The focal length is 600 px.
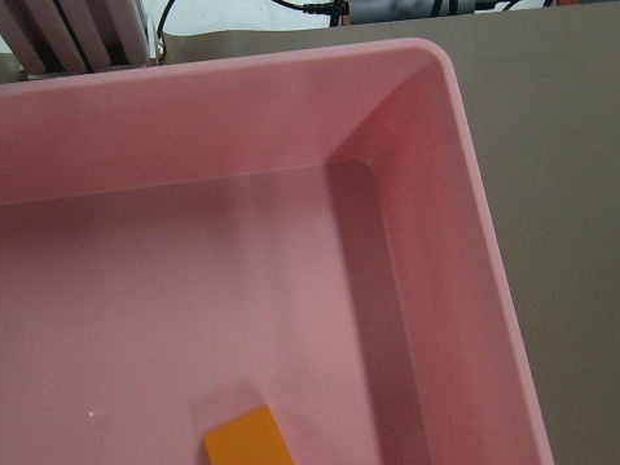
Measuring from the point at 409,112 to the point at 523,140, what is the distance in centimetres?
10.9

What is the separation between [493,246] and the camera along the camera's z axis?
8.24 inches

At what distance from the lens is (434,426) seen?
0.284 m

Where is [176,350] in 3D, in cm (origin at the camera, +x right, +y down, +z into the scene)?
(-6.4, 5.6, 28.6)

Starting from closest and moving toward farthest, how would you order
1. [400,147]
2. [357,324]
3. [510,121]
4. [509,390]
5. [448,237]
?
1. [509,390]
2. [448,237]
3. [400,147]
4. [357,324]
5. [510,121]

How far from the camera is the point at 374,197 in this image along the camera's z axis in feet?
1.030

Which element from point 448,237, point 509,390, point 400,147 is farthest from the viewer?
point 400,147

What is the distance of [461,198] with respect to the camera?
223 mm

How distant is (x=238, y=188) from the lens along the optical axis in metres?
0.309

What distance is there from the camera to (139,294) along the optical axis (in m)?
0.291

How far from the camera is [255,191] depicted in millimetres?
309

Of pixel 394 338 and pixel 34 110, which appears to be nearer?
pixel 34 110

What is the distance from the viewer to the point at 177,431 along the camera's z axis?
0.277 metres

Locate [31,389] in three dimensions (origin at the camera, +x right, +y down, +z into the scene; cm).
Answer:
(-13.0, 7.3, 27.5)

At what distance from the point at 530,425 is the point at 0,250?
0.812 feet

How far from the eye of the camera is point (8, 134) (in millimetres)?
233

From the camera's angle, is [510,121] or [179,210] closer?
[179,210]

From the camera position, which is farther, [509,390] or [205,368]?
[205,368]

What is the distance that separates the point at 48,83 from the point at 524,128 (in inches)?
9.79

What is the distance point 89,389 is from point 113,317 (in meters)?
0.034

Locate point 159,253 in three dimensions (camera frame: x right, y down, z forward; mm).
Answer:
(-75, 10, 297)

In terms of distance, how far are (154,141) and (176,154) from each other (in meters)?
0.017

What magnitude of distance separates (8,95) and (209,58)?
134 millimetres
